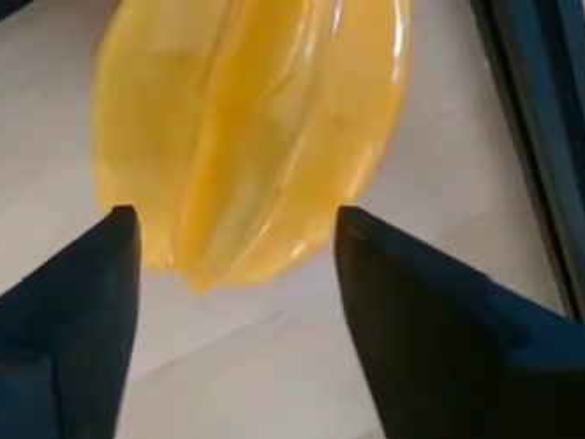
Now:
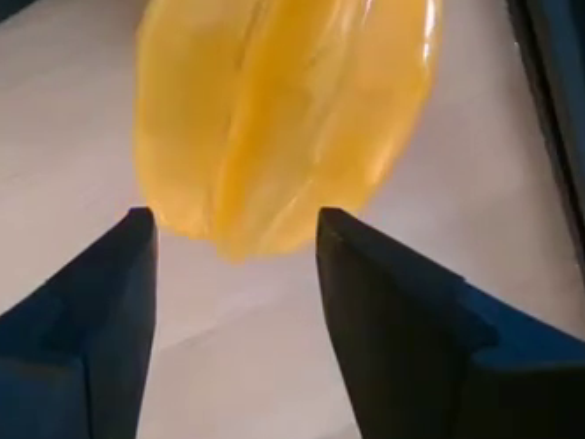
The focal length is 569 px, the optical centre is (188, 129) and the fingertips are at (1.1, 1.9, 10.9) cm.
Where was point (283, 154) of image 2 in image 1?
[251, 180]
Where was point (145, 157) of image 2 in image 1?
[107, 185]
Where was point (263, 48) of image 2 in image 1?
[227, 72]
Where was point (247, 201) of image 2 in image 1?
[215, 229]
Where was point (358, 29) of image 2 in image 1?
[324, 51]
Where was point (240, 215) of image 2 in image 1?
[207, 244]
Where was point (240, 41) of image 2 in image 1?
[203, 65]
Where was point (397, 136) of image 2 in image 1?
[365, 162]
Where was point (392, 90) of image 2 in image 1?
[358, 116]
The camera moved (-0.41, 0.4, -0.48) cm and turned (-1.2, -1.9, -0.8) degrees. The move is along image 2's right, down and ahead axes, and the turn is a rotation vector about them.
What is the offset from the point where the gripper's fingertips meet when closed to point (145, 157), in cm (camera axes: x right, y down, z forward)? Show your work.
Match in image 1: (107, 185)
Lens distortion: small
With the camera's turn undone = (107, 185) rotated by (1.2, 1.9, 0.8) degrees = (126, 172)
Disparity in x = 126 − 145 = -19 px
Pixels from centre = 126 − 188 = -62 px
Depth = (focal length × move right − pixels from centre × move ahead) / disparity = (569 × (-0.41) − (-62) × (-0.48)) / (-19) = (-233.29 − 29.76) / (-19) = -263.05 / (-19) = 13.8 cm
Right of the camera = (x − centre x) × depth / focal length = (145 − 188) × 13.8 / 569 = -1.0 cm
Down from the camera = (y − centre y) × depth / focal length = (157 − 129) × 13.8 / 569 = 0.7 cm
From the fingertips = (right, down, depth) − fingertips = (-1.0, 0.7, 13.8) − (1.1, 1.9, 10.9) = (-2.1, -1.2, 2.9) cm
Between the fingers? no
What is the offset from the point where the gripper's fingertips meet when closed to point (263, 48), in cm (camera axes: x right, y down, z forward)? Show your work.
Match in image 1: (227, 72)
Lens distortion: small
With the camera's turn undone = (227, 72) rotated by (1.2, 1.9, 0.8) degrees = (247, 60)
Disparity in x = 247 − 263 = -16 px
Pixels from centre = 247 − 188 = 59 px
Depth = (focal length × move right − pixels from centre × move ahead) / disparity = (569 × (-0.41) − 59 × (-0.48)) / (-16) = (-233.29 − (-28.32)) / (-16) = -204.97 / (-16) = 12.8 cm
Right of the camera = (x − centre x) × depth / focal length = (263 − 188) × 12.8 / 569 = 1.7 cm
Down from the camera = (y − centre y) × depth / focal length = (48 − 129) × 12.8 / 569 = -1.8 cm
From the fingertips = (right, down, depth) − fingertips = (1.7, -1.8, 12.8) − (1.1, 1.9, 10.9) = (0.6, -3.7, 1.9) cm
Between the fingers? no
